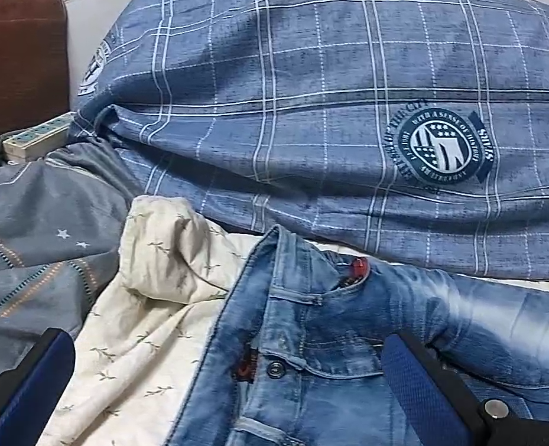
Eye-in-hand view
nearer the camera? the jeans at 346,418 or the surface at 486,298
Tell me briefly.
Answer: The jeans at 346,418 is closer to the camera.
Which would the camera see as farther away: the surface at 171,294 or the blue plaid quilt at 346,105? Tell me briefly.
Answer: It would be the blue plaid quilt at 346,105.
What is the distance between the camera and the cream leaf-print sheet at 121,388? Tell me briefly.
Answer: Looks like 10.6 inches.
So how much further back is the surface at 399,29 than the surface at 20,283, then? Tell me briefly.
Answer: Estimated 6.6 inches.
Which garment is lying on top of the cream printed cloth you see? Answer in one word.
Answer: Jeans
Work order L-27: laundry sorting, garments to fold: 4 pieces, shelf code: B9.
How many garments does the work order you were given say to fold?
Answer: 4 pieces
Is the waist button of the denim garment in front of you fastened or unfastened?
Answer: Unfastened
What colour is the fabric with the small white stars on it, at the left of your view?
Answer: Grey
